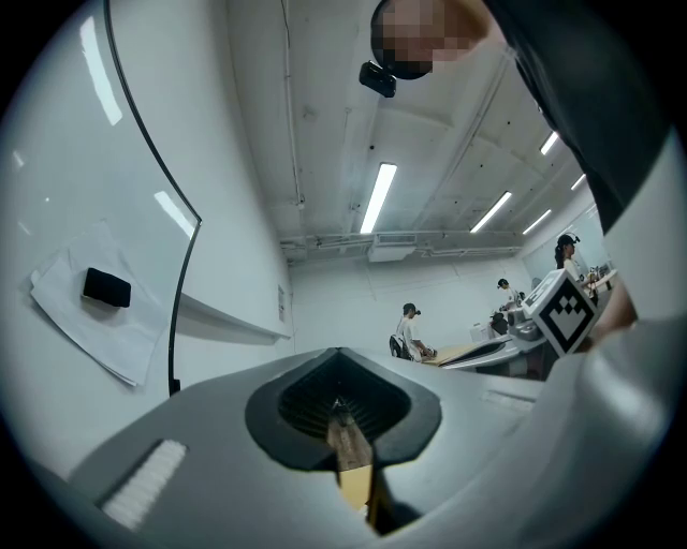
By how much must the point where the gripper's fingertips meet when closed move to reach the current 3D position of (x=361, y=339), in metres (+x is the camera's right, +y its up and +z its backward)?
(0.333, -1.241, -2.908)

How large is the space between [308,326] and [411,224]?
10.156 feet

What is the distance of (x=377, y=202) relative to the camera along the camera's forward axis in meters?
2.150

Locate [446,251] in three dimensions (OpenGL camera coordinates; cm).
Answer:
(262.5, 56.2, -374.4)

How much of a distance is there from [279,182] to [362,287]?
98.49 inches

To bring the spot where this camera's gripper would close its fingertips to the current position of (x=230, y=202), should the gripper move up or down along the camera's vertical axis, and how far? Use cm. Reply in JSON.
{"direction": "up", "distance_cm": 60.4}

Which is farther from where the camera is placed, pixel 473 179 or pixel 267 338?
pixel 473 179

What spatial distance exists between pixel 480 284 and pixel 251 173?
5.597 m

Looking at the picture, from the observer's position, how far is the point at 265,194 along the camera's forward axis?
2.032m

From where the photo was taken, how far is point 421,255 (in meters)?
3.952

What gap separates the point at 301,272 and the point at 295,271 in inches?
4.88

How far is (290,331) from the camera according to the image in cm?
266.0

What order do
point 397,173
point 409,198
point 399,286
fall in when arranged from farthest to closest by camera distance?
point 399,286 > point 409,198 > point 397,173

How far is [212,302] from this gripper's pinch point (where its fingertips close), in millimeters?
987

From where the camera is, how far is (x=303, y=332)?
2.946m

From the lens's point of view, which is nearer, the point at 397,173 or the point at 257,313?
the point at 257,313

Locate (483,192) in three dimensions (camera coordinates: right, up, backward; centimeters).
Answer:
(305.5, 177.2, -267.1)

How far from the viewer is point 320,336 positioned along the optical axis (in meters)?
2.960

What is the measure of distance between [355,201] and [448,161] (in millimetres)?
1746

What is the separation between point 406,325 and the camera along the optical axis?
2238mm

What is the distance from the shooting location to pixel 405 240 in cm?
339.8

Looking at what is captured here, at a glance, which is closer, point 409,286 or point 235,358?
point 235,358

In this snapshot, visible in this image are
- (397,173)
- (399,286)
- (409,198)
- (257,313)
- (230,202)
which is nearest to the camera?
(230,202)

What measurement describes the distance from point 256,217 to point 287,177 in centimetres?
73.6

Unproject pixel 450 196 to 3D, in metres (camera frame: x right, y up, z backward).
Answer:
(2.155, 1.553, -2.758)

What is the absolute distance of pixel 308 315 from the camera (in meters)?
3.099

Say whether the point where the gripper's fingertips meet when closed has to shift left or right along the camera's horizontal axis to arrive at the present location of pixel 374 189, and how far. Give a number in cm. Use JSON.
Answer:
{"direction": "right", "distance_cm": 38.6}
